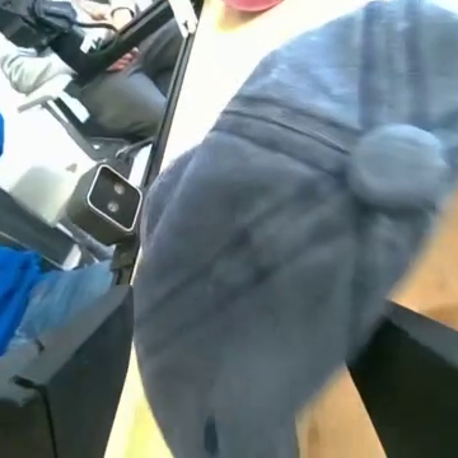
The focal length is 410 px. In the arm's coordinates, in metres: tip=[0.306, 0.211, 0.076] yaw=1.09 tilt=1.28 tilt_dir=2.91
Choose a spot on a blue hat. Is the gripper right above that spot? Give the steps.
Blue hat: at (291, 211)
Going straight down, the gripper lands at: (238, 299)
Gap right in the picture ~ 0.028 m
Gap up in the picture ~ -0.004 m
Picture right, in the arm's axes = (cos(yaw), sin(yaw)) = (cos(1.09), sin(1.09)) = (0.462, 0.887)
Picture up, in the arm's axes = (-sin(yaw), cos(yaw)) = (-0.887, 0.462)
Move = gap right * picture right + gap up * picture up = 0.028 * (0.462, 0.887) + (-0.004) * (-0.887, 0.462) = (0.016, 0.023) m
Target = tip + move = (0.306, 0.211) + (0.016, 0.023) = (0.322, 0.234) m
Distance to move = sqrt(0.016**2 + 0.023**2) = 0.028 m
Lined up (within 0.02 m)? 0.028 >= 0.02, so no
